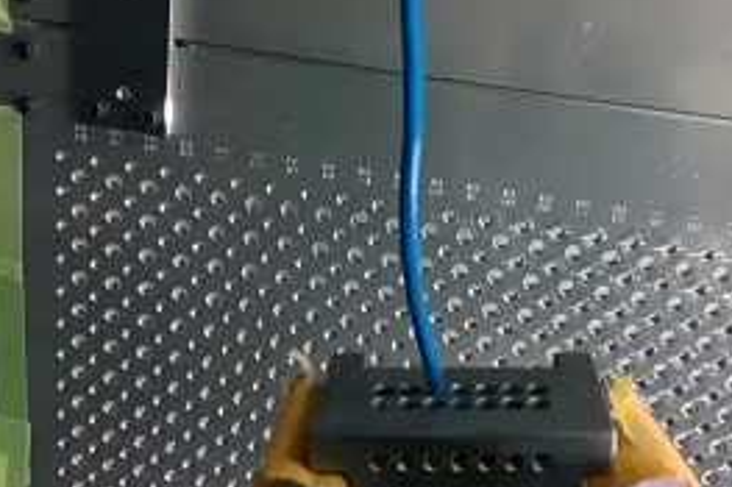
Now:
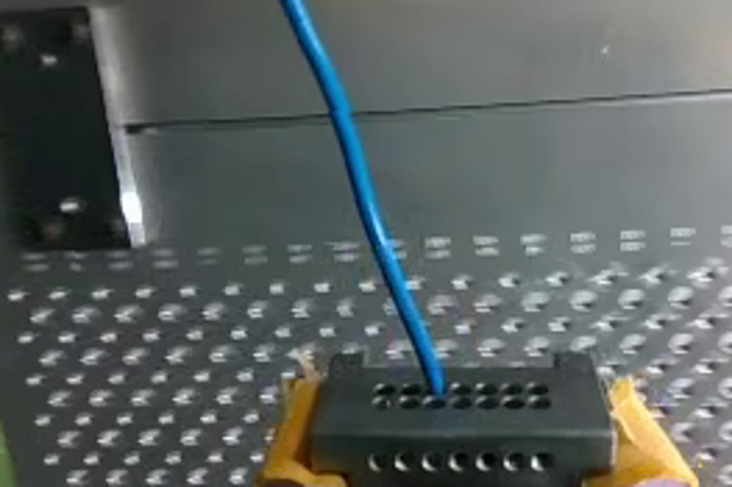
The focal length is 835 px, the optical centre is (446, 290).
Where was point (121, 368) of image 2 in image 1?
[133, 228]
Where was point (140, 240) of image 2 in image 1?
[172, 131]
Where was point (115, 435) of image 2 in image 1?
[118, 282]
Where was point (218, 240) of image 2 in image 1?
[232, 143]
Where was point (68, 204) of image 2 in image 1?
[120, 91]
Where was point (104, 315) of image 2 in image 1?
[125, 184]
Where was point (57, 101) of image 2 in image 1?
[127, 9]
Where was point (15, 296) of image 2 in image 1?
[60, 156]
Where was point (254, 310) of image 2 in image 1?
[249, 202]
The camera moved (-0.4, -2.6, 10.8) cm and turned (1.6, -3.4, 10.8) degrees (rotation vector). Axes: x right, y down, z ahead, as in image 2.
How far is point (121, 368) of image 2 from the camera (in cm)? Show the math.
Match in image 1: (133, 228)
Lens distortion: small
With the camera's turn undone = (133, 228) rotated by (-1.6, 3.4, -10.8) degrees = (185, 306)
Parallax in x = 185 - 121 = 64 px
Pixels from centre = 185 - 446 = -261 px
Depth = (focal length · move right - pixels from centre · move ahead) / parallax = (835 · (-0.4) - (-261) · 10.8) / 64 = (-334 - (-2818.8)) / 64 = 2484.8 / 64 = 38.8 cm
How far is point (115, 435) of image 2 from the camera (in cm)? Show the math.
Match in image 1: (118, 282)
Lens distortion: small
With the camera's turn undone = (118, 282) rotated by (-1.6, 3.4, -10.8) degrees = (180, 361)
Parallax in y = 361 - 435 = -74 px
Pixels from centre = 361 - 290 = 71 px
Depth = (focal length · move down - pixels from centre · move ahead) / parallax = (835 · (-2.6) - 71 · 10.8) / (-74) = (-2171 - 766.8) / (-74) = -2937.8 / (-74) = 39.7 cm
